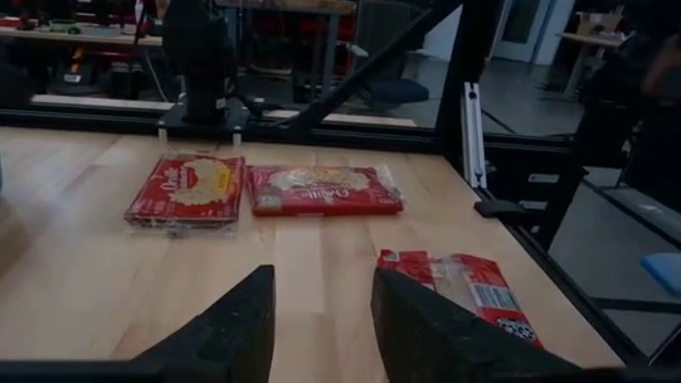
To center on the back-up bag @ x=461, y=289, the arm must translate right.
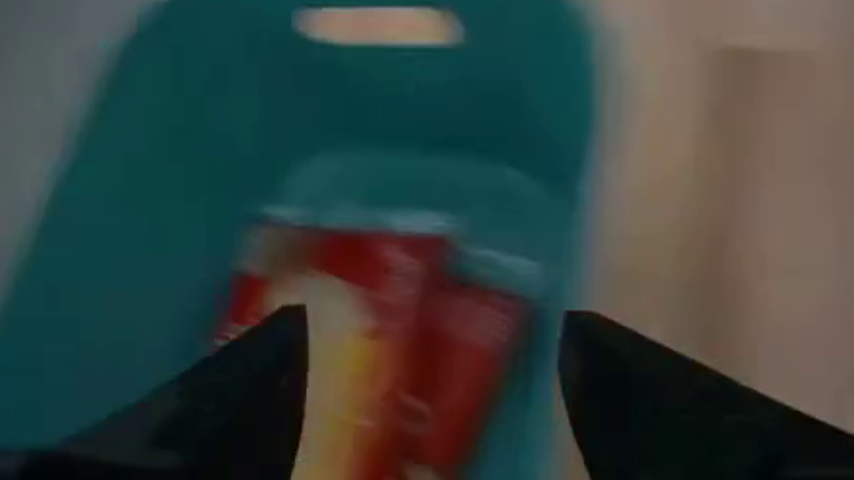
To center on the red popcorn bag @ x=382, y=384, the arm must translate left.
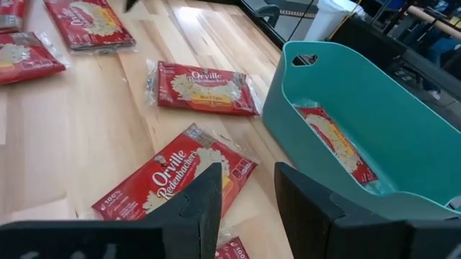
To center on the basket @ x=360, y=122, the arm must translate right.
